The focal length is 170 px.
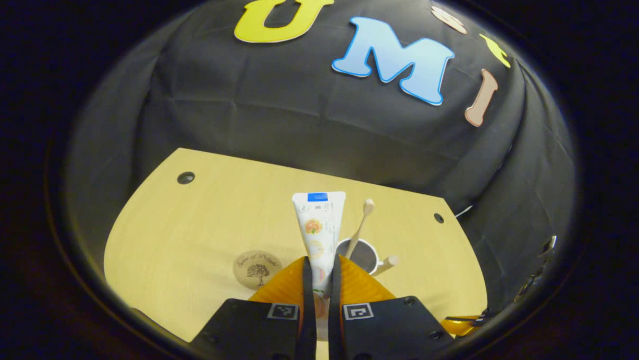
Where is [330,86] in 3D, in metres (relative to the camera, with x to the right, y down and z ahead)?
(0.033, -0.324, 0.447)

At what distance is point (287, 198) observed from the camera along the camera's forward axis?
1.501 ft

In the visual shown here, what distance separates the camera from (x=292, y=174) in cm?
55.4

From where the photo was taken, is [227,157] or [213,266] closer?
[213,266]

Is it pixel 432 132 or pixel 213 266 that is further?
pixel 432 132

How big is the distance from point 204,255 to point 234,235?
0.303 feet

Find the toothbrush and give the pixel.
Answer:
(362, 221)

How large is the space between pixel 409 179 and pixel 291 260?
544mm

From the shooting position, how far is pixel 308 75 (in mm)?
434

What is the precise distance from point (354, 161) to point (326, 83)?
31.1 cm

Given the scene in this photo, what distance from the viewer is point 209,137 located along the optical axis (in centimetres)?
57.6

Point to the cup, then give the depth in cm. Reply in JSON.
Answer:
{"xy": [363, 255], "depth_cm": 27.2}

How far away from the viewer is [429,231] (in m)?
0.448

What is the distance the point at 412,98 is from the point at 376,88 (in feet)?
0.403

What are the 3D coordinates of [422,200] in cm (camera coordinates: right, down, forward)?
(41.8, 9.3, 59.8)

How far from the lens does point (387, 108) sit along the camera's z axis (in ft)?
1.497

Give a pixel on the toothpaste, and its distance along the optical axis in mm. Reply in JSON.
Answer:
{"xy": [318, 228], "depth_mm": 108}

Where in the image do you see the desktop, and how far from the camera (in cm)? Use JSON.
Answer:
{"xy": [205, 222], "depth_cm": 32.1}

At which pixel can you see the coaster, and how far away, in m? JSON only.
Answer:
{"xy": [257, 269], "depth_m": 0.277}

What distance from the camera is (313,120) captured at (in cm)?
51.8

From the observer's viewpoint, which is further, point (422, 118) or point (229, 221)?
point (422, 118)

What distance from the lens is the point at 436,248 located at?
387 mm
